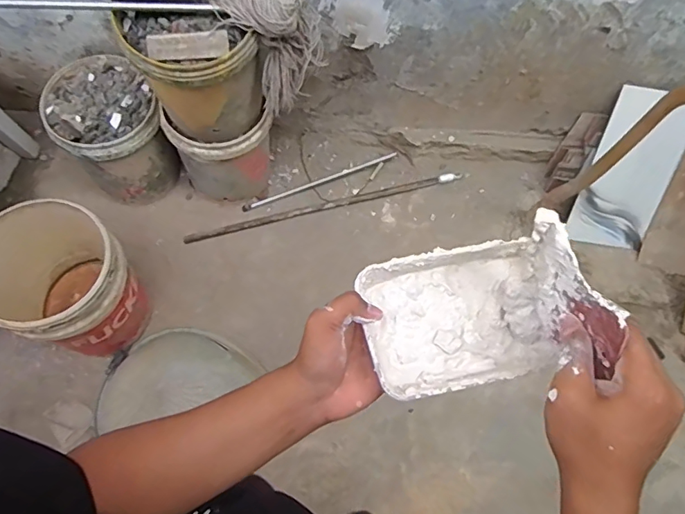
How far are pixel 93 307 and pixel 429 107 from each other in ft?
3.892

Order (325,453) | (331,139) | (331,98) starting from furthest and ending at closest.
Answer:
(331,139) → (331,98) → (325,453)

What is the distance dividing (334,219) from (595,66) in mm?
936

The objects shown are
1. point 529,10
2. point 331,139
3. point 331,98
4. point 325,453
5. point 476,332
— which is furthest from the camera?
point 331,139

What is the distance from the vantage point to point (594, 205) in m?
1.688

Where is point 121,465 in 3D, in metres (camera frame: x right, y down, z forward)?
(-0.179, 0.169, 0.398)

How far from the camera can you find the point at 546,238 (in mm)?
364

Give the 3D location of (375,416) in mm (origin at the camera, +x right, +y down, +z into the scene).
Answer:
(100, 481, 1487)

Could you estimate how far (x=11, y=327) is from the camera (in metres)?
1.077

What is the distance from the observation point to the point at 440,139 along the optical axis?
1.776 metres

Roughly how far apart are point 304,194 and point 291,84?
564 mm

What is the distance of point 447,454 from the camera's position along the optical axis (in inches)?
59.04

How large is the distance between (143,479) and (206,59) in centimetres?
89.1

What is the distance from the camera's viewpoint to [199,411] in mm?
423

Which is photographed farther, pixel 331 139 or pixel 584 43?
pixel 331 139

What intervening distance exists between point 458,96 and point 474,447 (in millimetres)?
1107

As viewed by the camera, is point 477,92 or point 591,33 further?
point 477,92

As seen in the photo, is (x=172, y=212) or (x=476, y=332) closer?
(x=476, y=332)

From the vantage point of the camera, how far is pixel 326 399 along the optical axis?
0.409 meters

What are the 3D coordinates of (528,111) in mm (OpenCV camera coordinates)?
(629, -492, 1671)

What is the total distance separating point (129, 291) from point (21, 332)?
0.290 metres

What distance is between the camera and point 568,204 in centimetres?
170.2

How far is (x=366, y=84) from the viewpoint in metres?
1.614
